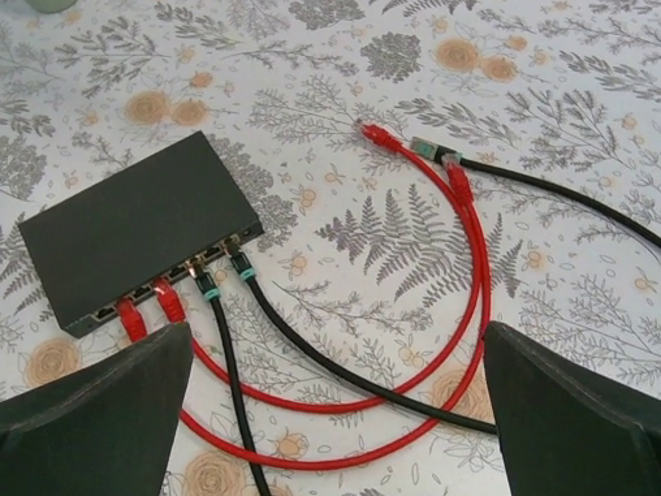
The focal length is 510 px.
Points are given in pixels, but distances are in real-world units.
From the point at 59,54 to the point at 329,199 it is 31.9 cm.
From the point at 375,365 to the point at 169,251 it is 16.9 cm.
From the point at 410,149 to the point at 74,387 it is 37.3 cm.
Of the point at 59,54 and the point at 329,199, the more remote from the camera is the point at 59,54.
